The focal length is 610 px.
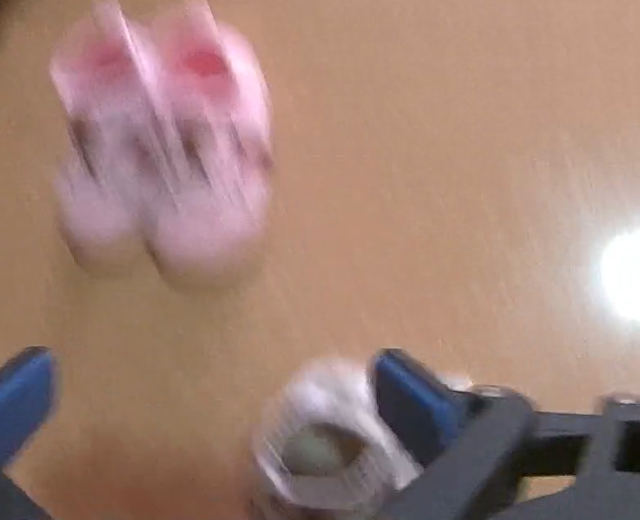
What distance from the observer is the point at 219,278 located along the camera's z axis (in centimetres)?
33.8

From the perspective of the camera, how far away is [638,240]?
0.296m

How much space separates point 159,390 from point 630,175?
28.9 cm

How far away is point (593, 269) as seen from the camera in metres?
0.298

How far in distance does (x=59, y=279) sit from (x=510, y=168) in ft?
0.909

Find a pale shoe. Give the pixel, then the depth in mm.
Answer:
(324, 448), 291 mm

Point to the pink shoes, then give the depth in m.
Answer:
(165, 133), 0.301 m

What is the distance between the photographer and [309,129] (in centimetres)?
34.7

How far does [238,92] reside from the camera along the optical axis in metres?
0.305

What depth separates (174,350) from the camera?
1.100ft

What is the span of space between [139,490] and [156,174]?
0.584 feet

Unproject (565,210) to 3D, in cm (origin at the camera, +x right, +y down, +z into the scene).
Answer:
(13.2, -2.5, 30.8)

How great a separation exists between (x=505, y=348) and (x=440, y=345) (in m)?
0.034

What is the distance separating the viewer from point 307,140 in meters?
0.345

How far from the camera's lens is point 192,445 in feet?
1.052

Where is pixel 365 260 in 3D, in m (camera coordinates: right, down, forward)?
(0.024, 0.000, 0.323)
